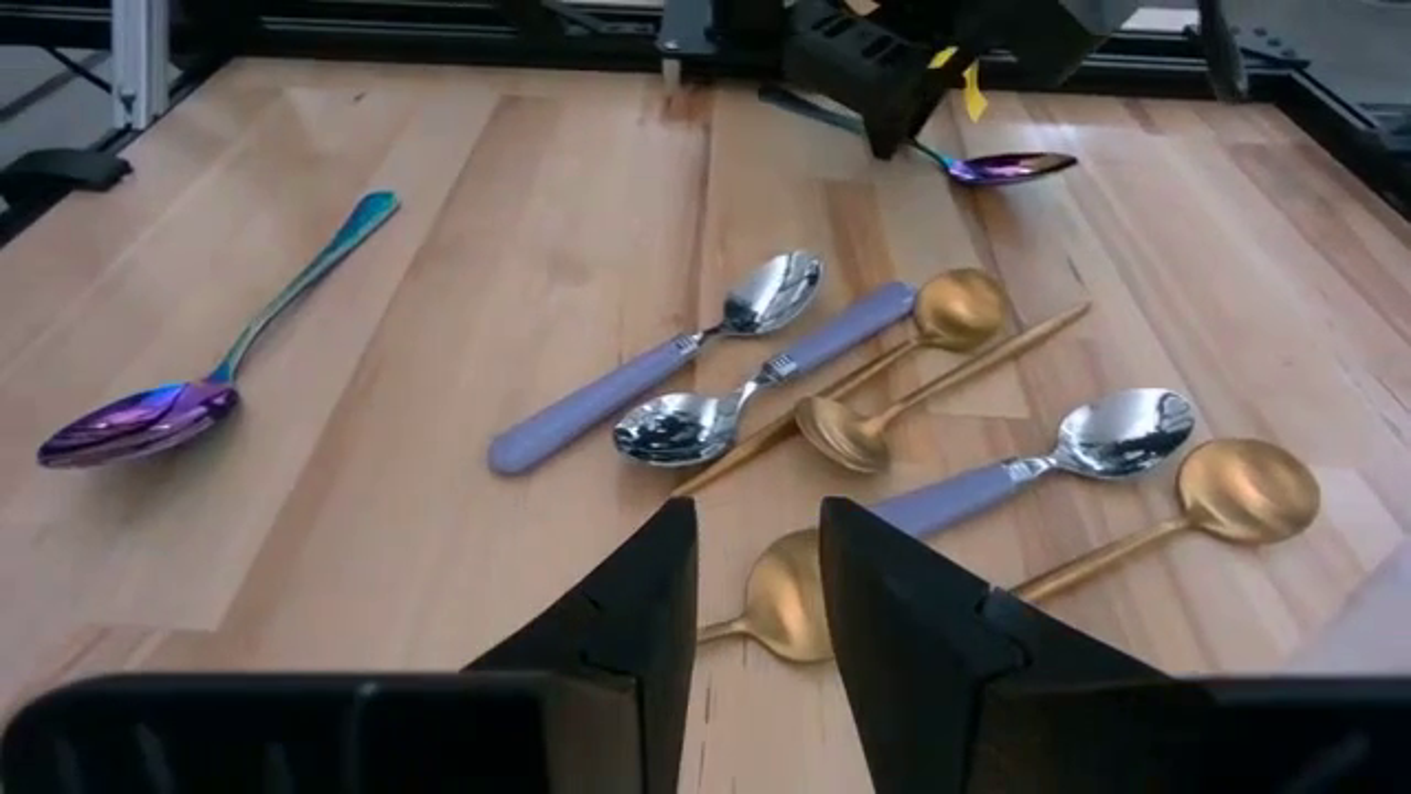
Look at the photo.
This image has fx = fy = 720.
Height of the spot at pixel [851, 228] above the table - 0cm.
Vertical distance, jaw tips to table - 11cm.
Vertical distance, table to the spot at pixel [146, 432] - 2cm.
